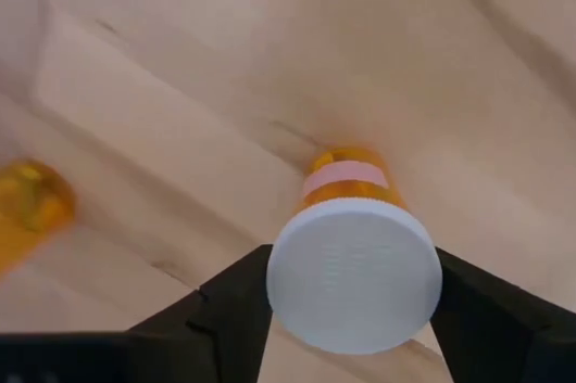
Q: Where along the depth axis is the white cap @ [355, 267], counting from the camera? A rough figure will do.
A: The white cap @ [355, 267] sits about 9 cm away.
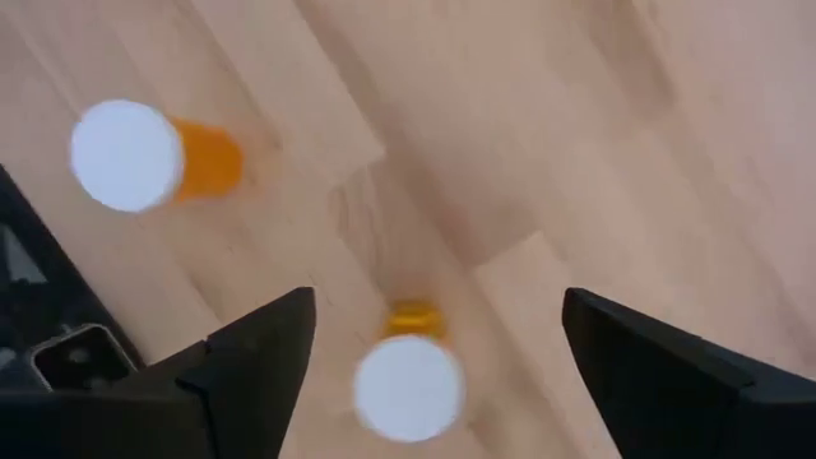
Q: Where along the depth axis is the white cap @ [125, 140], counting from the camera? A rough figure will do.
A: The white cap @ [125, 140] sits about 16 cm away.
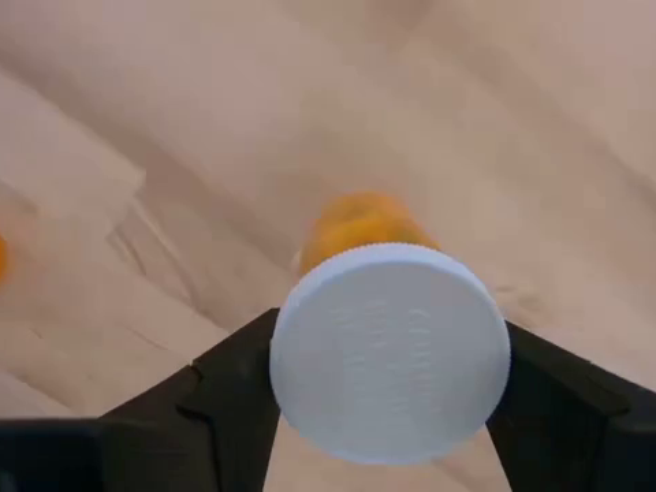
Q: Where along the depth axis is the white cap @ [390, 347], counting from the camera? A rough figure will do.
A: The white cap @ [390, 347] sits about 8 cm away.
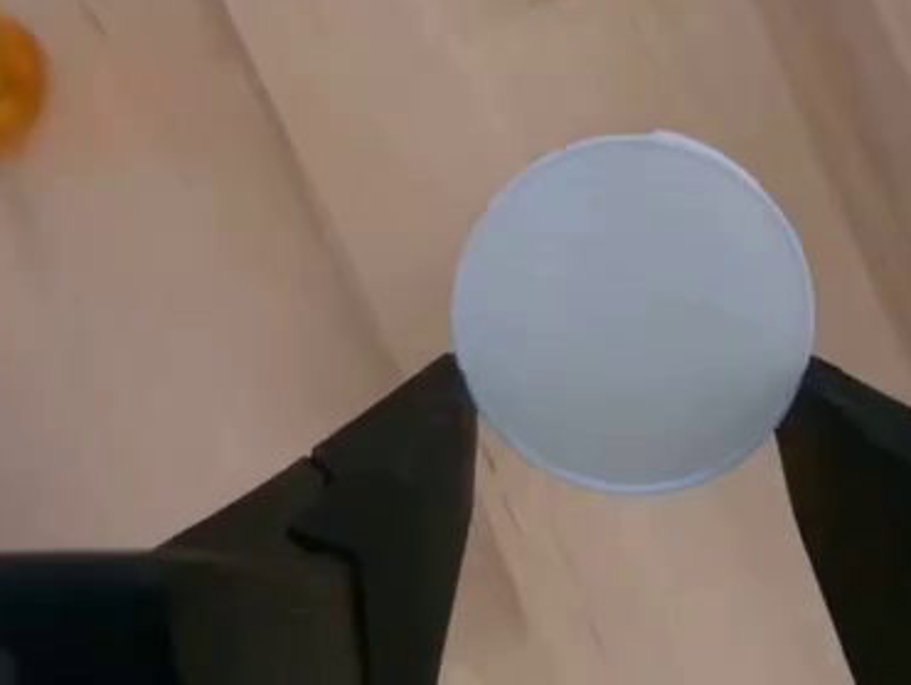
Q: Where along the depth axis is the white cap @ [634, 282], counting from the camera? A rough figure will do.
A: The white cap @ [634, 282] sits about 10 cm away.
